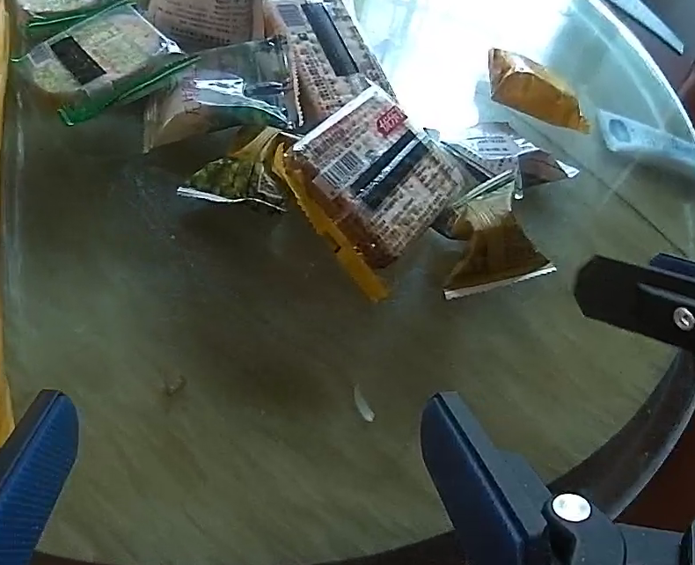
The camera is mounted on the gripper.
### What's the camera's distance to point (303, 103)? No need to be exact.
about 27 cm

### Depth check: which is nearer the camera, point (579, 20) or point (548, 66)?
point (548, 66)

### Which sits further from the lens, point (284, 465) or point (415, 367)?
point (415, 367)

### What depth does the camera see point (93, 252) at? No need to be exact.
about 25 cm

### Is the gap between the camera and point (8, 268) smaller than 10 cm? Yes or no?
no

### How far is point (8, 268) located from point (303, 103)? No need to be exact.
about 17 cm

